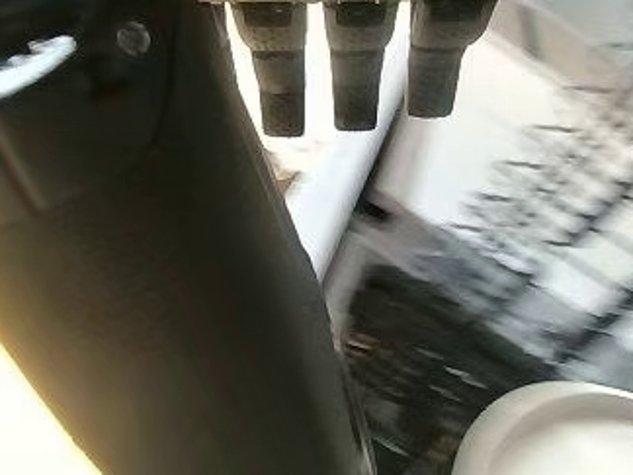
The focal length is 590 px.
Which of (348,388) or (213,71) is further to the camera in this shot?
(348,388)

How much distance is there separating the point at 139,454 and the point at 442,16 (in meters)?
0.092

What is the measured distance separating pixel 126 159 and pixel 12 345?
0.091 ft

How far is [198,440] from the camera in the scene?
0.238ft

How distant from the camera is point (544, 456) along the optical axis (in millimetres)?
317

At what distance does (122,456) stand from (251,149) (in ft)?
0.136

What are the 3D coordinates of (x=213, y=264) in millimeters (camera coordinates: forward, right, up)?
(62, -11, -3)

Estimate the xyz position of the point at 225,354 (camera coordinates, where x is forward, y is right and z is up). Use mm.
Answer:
(67, -10, -13)

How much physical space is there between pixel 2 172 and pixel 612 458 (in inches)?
13.65

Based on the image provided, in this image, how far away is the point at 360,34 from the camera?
129mm

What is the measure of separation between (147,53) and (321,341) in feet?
0.146

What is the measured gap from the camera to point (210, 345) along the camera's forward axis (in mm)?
65

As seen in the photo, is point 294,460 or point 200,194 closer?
point 200,194

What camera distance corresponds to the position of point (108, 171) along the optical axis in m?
0.053

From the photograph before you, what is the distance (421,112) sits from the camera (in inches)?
6.03

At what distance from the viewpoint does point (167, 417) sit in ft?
0.228

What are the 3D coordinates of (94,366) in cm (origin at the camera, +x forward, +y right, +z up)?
(6.4, -2.4, -1.4)

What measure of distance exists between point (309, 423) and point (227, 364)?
0.059 feet

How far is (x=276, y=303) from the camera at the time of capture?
0.070 meters

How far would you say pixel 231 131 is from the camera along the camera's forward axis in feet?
0.197
